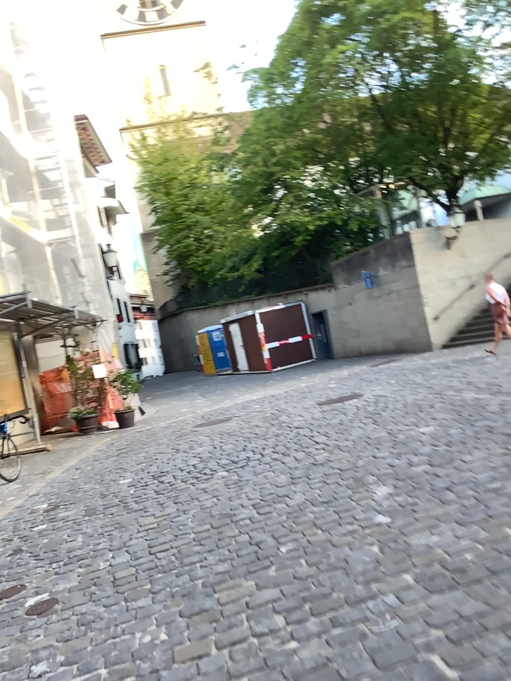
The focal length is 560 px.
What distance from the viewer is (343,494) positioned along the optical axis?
4129 mm

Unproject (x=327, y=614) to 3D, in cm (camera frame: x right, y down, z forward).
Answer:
(33, 125, 251)

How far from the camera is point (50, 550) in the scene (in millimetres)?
4273

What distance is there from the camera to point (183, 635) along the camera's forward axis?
8.63 ft

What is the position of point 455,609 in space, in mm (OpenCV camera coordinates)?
(833, 1145, 2340)

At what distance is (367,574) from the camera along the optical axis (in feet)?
9.19

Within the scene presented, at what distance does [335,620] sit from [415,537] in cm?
86

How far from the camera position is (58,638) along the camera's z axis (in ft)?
9.41

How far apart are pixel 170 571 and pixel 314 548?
0.88m

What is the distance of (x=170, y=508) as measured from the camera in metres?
4.69

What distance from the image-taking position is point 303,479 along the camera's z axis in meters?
4.74

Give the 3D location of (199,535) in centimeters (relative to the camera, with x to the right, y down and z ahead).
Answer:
(-38, 140, 392)

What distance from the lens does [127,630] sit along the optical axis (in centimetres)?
280

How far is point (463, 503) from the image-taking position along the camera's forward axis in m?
3.47
